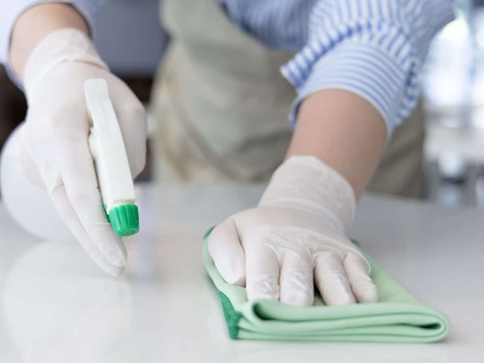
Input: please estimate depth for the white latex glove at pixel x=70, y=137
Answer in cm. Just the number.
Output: 73
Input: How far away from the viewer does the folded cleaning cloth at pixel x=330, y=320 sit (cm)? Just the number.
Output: 60
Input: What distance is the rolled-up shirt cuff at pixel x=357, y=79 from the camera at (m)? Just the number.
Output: 0.82
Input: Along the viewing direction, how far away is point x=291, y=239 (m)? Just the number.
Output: 0.69
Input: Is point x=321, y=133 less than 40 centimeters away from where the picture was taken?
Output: Nope.
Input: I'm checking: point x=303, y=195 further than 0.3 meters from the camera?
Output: Yep.
